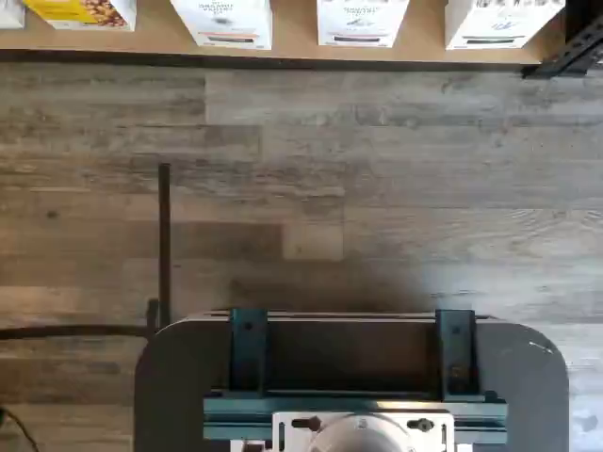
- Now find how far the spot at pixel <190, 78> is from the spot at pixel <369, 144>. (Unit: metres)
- Roughly 0.335 m
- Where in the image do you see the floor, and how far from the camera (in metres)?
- <301, 188>, 0.994 m
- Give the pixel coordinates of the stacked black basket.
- No stacked black basket in view, so I can't say.
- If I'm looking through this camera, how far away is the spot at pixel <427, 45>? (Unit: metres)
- Roughly 0.921 m
